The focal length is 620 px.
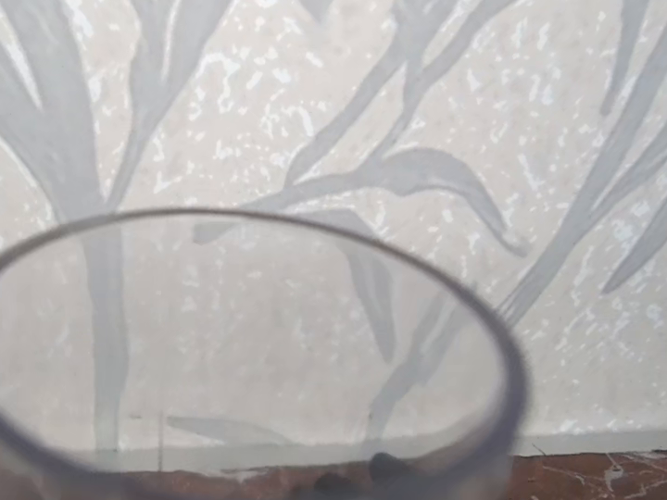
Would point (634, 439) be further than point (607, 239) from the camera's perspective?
Yes

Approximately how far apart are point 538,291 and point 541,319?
0.070 feet

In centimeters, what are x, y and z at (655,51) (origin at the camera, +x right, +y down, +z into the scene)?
(17.2, -10.6, 42.7)

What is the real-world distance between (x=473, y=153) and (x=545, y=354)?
155 mm

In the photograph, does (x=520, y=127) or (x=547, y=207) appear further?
(x=547, y=207)

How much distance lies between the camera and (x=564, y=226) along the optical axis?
0.454 metres

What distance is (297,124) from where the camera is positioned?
364 millimetres

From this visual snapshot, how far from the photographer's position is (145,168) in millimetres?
339

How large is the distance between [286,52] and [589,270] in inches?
9.90

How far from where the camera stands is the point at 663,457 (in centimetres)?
48.1

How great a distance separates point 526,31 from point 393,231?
12.4 cm

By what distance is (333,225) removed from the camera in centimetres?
39.5

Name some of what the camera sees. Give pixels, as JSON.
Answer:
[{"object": "wine glass", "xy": [232, 438]}]

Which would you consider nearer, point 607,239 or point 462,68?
point 462,68

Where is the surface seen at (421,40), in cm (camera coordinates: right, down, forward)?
(4.2, -10.7, 37.2)

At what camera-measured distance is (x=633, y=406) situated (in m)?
0.532

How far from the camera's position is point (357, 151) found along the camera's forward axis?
1.260ft

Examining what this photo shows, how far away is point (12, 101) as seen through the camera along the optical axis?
0.979 ft
